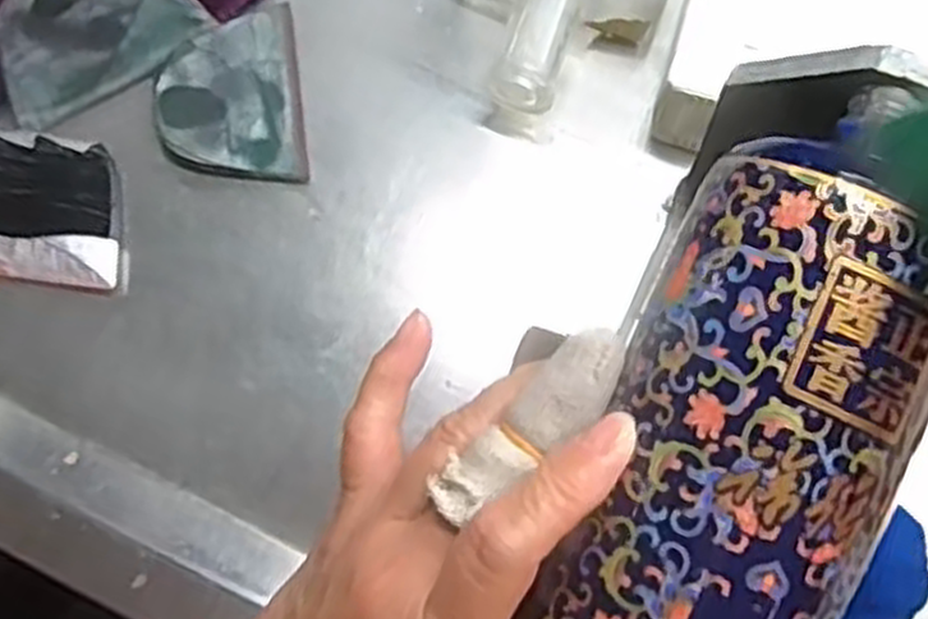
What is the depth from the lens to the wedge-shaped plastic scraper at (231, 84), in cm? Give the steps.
Opposite edges: (264, 4), (264, 181)
Actual size across the line of sight ≈ 7.5 cm
Apparent size = 181 − 4 = 177 px
Focal length ≈ 970 px
Depth = focal length × actual size ÷ apparent size = 970 × 7.5 ÷ 177 = 41.1 cm
